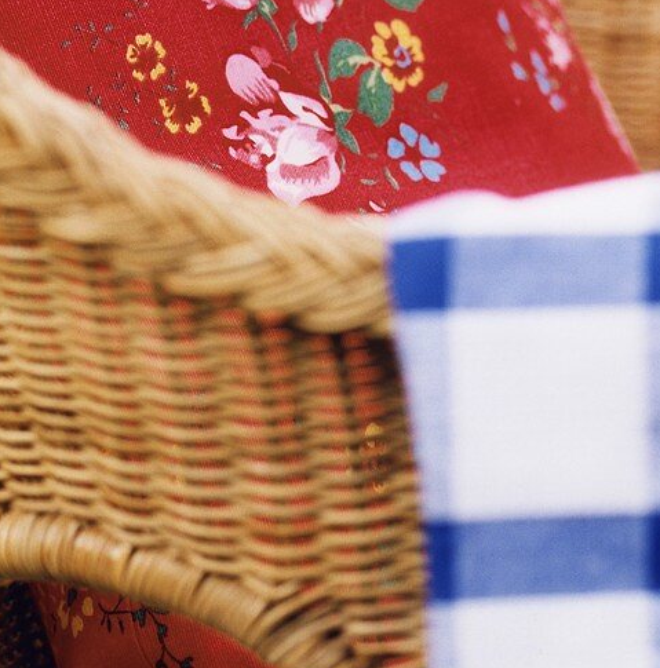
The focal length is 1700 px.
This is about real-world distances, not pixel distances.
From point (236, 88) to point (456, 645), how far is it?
1.10 feet

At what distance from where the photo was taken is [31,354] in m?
0.70

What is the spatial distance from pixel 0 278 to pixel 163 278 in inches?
3.8

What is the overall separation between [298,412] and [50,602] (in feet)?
1.00

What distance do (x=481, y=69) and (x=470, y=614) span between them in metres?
0.40

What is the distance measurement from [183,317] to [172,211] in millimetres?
51

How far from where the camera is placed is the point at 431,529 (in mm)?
612

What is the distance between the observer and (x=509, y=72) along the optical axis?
0.94 m

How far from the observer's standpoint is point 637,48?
127 cm

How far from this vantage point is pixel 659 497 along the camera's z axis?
0.60 metres

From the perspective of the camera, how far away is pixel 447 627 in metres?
0.62

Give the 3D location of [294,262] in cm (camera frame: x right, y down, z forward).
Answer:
(-1, -3, 61)

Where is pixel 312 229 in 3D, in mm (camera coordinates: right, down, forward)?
(-6, -38, 613)

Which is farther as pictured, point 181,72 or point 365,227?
point 181,72

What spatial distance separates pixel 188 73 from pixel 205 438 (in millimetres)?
238

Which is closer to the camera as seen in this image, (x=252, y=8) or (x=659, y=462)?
(x=659, y=462)

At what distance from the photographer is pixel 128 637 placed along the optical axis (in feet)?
2.76

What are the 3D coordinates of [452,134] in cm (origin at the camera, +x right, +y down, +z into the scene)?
(7, -11, 90)

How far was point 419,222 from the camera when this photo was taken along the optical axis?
0.61m

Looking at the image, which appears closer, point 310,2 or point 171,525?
point 171,525

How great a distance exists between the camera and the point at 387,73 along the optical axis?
0.90m
